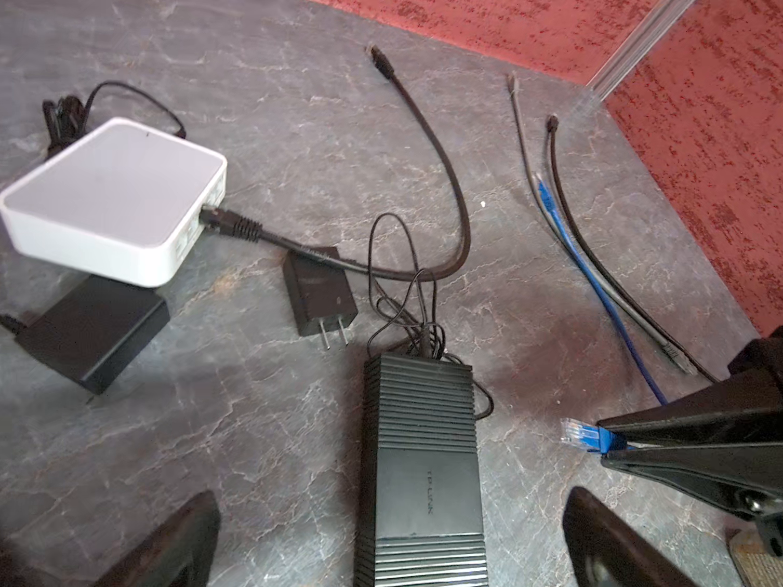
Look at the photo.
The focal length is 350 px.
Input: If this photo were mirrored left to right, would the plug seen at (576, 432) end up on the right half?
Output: no
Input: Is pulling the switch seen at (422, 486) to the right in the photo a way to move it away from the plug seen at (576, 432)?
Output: no
